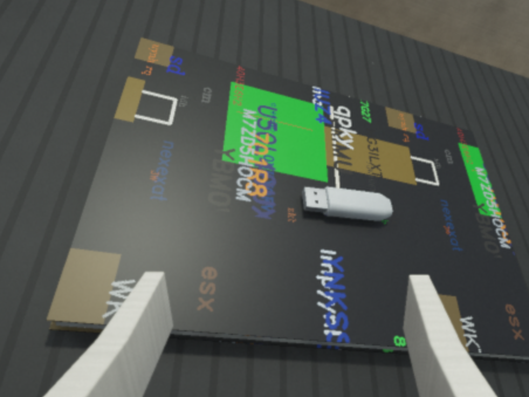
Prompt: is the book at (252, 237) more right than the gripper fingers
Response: No

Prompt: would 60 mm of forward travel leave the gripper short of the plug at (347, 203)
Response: Yes

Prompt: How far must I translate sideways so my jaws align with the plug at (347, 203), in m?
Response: Right 0.025 m

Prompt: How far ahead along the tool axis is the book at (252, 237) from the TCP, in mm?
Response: 63 mm

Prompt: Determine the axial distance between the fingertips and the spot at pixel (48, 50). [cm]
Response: 13.0 cm

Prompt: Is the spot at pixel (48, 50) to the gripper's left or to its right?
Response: Left

